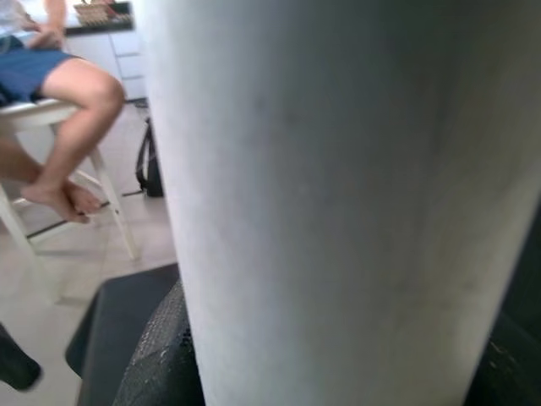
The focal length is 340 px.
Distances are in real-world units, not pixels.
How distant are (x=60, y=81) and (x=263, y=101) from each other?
1.22 m

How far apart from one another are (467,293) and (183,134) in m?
0.05

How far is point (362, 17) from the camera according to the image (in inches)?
1.47

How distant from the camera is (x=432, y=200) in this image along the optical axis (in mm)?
45

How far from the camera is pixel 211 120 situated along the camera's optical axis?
0.147 ft

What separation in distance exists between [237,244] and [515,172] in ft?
0.13

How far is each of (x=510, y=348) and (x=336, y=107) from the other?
2.26 inches

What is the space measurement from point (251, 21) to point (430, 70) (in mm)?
21

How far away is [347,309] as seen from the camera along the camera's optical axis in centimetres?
5.2

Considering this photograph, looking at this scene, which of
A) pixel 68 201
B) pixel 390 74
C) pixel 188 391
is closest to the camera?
pixel 390 74

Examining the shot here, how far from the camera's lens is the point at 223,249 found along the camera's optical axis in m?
0.05

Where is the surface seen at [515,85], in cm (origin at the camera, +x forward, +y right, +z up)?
(4.0, 2.9, 1.4)

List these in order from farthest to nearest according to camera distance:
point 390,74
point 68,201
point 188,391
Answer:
point 68,201, point 188,391, point 390,74

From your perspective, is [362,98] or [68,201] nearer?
[362,98]

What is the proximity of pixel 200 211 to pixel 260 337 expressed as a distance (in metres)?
0.02

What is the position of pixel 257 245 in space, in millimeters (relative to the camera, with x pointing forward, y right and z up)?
(50, -2, -7)

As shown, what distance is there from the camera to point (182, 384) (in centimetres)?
5.9

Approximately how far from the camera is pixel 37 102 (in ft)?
3.51

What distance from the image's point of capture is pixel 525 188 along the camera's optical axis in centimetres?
4.8

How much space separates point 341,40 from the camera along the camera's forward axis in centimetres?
3.8

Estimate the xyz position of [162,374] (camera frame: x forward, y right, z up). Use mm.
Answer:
(58, -18, -30)

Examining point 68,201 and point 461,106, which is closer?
point 461,106
